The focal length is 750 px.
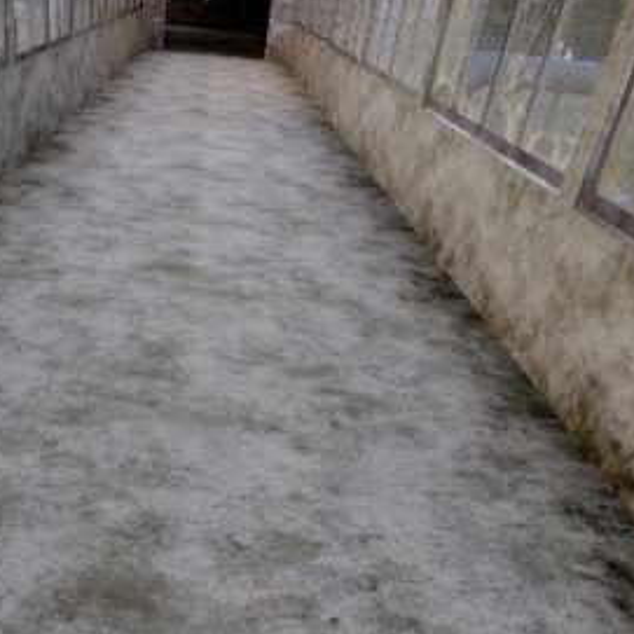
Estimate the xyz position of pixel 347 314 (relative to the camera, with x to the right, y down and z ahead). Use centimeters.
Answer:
(15, 1, 456)

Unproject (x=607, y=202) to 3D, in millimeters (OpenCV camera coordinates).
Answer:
(1234, -455, 3806)

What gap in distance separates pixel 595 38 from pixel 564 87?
33531 millimetres

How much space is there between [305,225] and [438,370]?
2.53 metres

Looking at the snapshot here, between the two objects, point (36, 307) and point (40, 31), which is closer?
point (36, 307)

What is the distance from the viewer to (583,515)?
9.76 ft

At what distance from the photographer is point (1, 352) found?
133 inches

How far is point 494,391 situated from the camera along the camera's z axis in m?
3.89

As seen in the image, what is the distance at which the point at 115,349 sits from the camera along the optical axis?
362 cm

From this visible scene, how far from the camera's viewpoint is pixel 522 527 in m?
2.82

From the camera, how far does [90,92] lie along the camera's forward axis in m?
11.0

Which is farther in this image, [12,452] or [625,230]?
[625,230]

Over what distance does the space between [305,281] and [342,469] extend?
7.16 ft

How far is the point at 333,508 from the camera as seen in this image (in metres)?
2.70

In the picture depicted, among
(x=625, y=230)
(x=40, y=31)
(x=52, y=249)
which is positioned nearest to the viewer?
(x=625, y=230)

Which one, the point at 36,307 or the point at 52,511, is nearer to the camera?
the point at 52,511

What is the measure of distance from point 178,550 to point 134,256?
2.99 metres

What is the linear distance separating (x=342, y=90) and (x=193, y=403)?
839 cm

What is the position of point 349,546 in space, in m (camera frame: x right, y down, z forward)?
(0.11, 0.78, 2.51)

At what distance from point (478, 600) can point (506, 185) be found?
3.00 m

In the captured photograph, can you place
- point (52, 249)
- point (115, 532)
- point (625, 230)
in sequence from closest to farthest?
1. point (115, 532)
2. point (625, 230)
3. point (52, 249)

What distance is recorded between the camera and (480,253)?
200 inches

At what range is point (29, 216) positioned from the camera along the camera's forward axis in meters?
5.42
